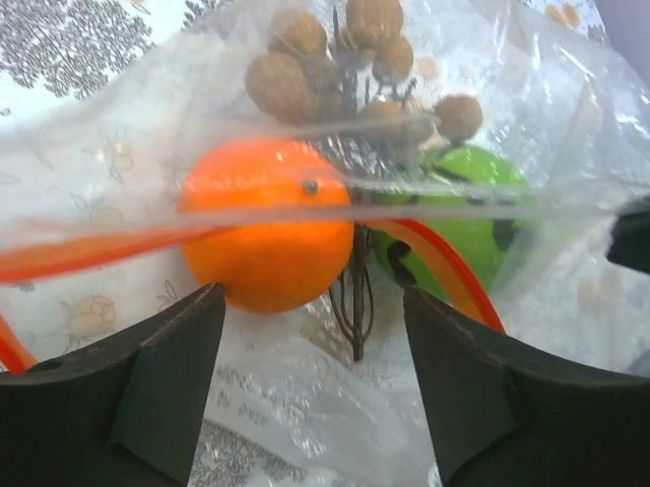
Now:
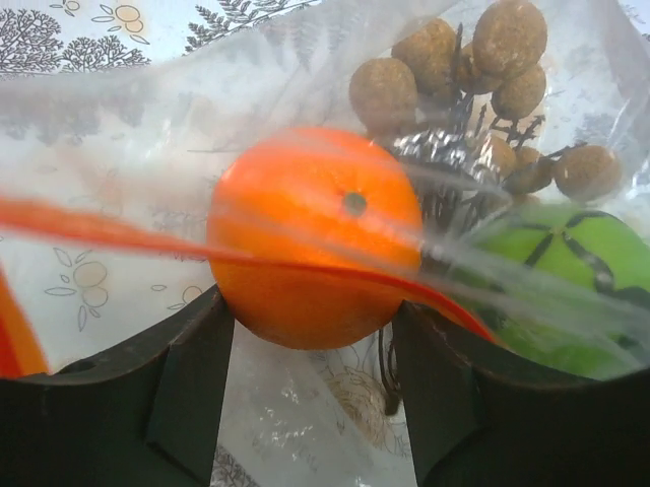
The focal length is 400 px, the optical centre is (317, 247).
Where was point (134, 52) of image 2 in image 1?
[136, 19]
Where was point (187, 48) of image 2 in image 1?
[185, 22]
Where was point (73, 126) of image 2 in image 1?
[82, 81]
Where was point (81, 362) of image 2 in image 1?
on the gripper
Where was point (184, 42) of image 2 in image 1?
[182, 16]
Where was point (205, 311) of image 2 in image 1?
on the gripper
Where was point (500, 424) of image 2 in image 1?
on the gripper
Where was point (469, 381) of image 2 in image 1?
on the gripper
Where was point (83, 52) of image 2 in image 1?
[87, 12]
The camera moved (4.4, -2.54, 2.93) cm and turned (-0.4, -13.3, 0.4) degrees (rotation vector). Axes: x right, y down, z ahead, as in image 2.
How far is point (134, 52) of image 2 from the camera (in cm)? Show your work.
Same point in image 1: (136, 19)
Lens distortion: small
With the camera's turn undone = (136, 19) rotated by (0.4, 13.3, -0.4) degrees = (237, 33)
Disparity in x = 237 - 134 = 103 px
Pixels from centre = 237 - 317 = -80 px
Depth = (focal length * move right - pixels from centre * move ahead) / disparity = (400 * 4.4 - (-80) * 2.93) / 103 = (1760 - (-234.4)) / 103 = 1994.4 / 103 = 19.4 cm
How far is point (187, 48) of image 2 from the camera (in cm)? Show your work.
Same point in image 1: (185, 22)
Lens distortion: small
With the camera's turn undone = (185, 22) rotated by (0.4, 13.3, -0.4) degrees = (280, 30)
Disparity in x = 280 - 187 = 93 px
Pixels from centre = 280 - 317 = -37 px
Depth = (focal length * move right - pixels from centre * move ahead) / disparity = (400 * 4.4 - (-37) * 2.93) / 93 = (1760 - (-108.41)) / 93 = 1868.41 / 93 = 20.1 cm
